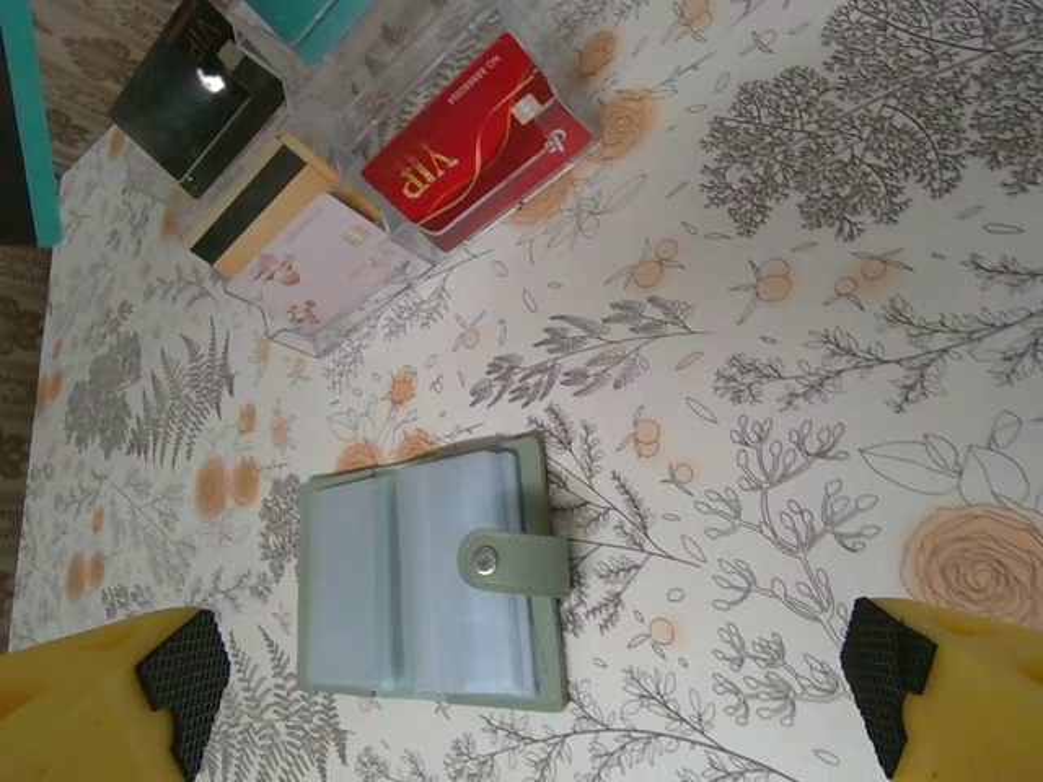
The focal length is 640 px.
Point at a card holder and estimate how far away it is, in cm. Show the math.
Pixel: (411, 615)
Edge pixels: (432, 697), (436, 458)
Apparent span = sqrt((436 - 432)**2 + (697 - 458)**2) = 239 px
Physical span ~ 10.0 cm
Distance = focal length * physical span / apparent span = 640 * 10.0 / 239 = 26.8 cm
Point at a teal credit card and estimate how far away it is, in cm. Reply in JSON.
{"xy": [313, 25], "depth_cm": 25.9}
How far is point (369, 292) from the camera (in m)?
0.340
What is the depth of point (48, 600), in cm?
54.5
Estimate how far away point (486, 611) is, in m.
0.252
